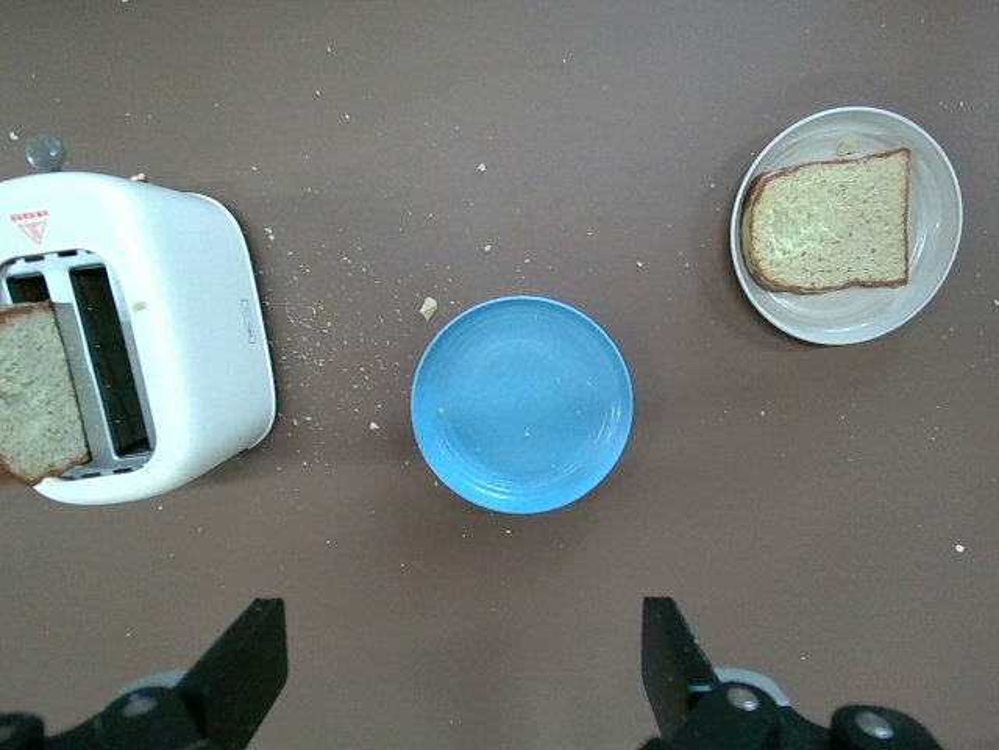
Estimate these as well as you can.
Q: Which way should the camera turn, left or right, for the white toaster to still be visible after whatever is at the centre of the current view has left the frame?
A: left
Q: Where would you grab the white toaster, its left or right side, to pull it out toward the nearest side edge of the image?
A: left
